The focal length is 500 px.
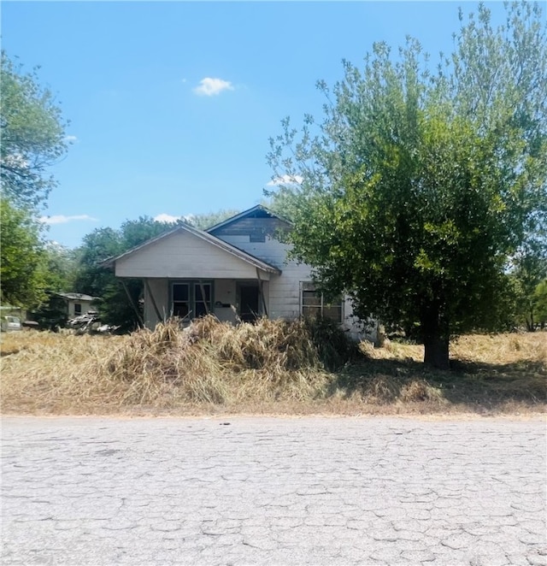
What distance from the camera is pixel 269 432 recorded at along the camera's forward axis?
6.75 m

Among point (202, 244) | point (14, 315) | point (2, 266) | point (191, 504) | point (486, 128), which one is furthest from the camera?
point (14, 315)

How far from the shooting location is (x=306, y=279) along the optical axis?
18719mm

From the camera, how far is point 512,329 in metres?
14.6

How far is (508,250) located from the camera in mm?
9508

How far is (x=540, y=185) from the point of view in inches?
383

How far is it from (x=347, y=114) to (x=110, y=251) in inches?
976

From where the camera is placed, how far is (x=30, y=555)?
3.45 m

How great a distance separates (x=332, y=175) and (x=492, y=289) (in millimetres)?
4512

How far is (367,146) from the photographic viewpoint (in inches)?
436

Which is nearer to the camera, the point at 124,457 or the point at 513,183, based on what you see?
the point at 124,457

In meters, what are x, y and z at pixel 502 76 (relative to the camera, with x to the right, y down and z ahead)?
(5.62, -5.05, 12.23)

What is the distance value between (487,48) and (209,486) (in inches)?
483

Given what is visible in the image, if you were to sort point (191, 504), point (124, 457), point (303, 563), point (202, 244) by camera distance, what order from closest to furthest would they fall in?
point (303, 563)
point (191, 504)
point (124, 457)
point (202, 244)

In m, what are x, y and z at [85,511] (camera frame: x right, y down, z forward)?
(-1.55, 1.89, 4.12)

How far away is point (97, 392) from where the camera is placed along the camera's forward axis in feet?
30.4

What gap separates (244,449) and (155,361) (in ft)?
15.2

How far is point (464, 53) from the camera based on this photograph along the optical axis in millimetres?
12305

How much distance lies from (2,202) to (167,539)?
542 inches

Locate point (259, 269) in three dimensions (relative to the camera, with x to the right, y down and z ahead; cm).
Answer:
(-47, -44, 1666)

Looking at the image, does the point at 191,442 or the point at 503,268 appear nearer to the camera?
the point at 191,442

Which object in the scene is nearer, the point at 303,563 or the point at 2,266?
the point at 303,563

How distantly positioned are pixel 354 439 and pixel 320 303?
12412mm
